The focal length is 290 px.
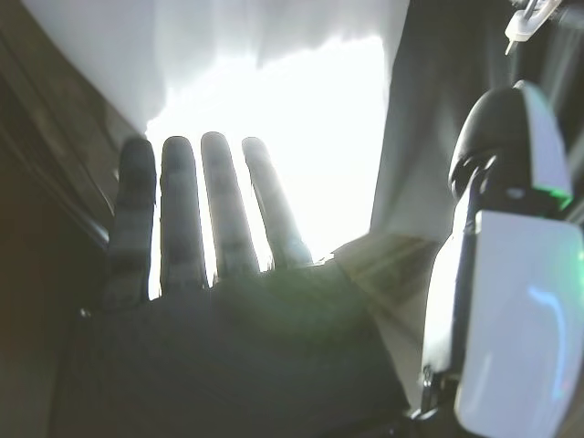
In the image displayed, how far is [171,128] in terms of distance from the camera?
47.0 centimetres

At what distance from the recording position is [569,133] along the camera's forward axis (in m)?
0.627
